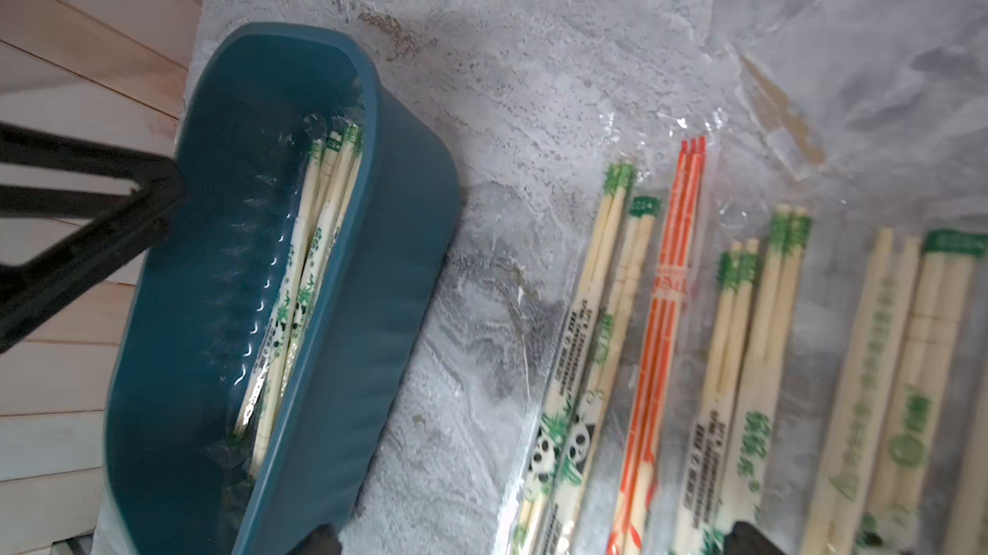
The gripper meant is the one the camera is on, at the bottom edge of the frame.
- the shallow dark teal plastic tray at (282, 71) offset from fingertips along pointing direction: 0.18m.
- the shallow dark teal plastic tray in-plane gripper correction: 0.14m left, 0.10m up.
